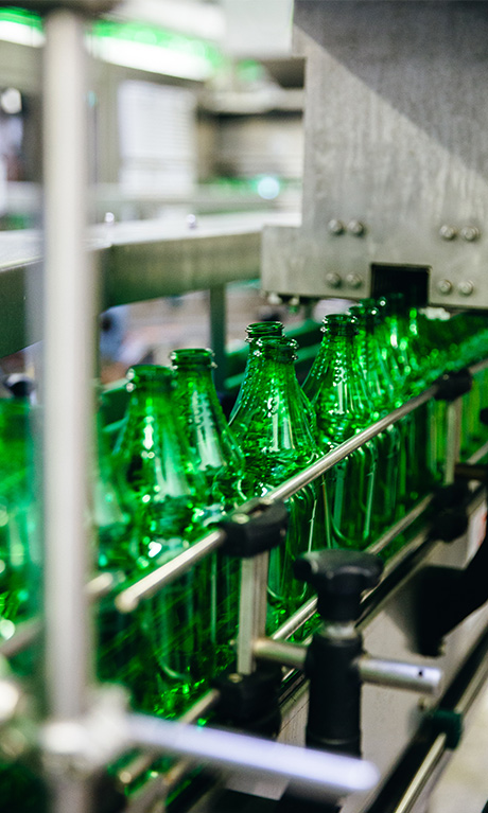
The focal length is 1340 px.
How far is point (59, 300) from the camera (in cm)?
50.8
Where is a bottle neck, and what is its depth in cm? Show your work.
Location: (342, 387)
Edge pixels: (338, 441), (345, 332)
Size in pixels = √((345 − 338)² + (441 − 332)²) = 109 px
Actual size ≈ 10.2 cm
Depth = focal length × actual size ÷ size in pixels = 1340 × 10.2 ÷ 109 = 125.4 cm
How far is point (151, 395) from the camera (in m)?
0.916
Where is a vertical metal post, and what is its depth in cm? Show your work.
Location: (251, 608)
Edge pixels: (245, 673), (260, 553)
Size in pixels = √((260 − 245)² + (673 − 553)²) = 121 px
Actual size ≈ 8.2 cm
Depth = focal length × actual size ÷ size in pixels = 1340 × 8.2 ÷ 121 = 90.8 cm
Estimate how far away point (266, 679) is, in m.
0.910
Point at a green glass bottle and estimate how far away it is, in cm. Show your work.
Location: (151, 543)
Edge pixels: (154, 365), (167, 714)
Size in pixels = √((167 − 154)² + (714 − 365)²) = 349 px
Actual size ≈ 24.2 cm
Depth = focal length × actual size ÷ size in pixels = 1340 × 24.2 ÷ 349 = 92.9 cm
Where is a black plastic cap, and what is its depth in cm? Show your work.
Location: (338, 580)
Edge pixels: (295, 572), (375, 585)
Size in pixels = √((375 − 295)² + (585 − 572)²) = 81 px
Actual size ≈ 5.0 cm
Depth = focal length × actual size ÷ size in pixels = 1340 × 5.0 ÷ 81 = 82.7 cm
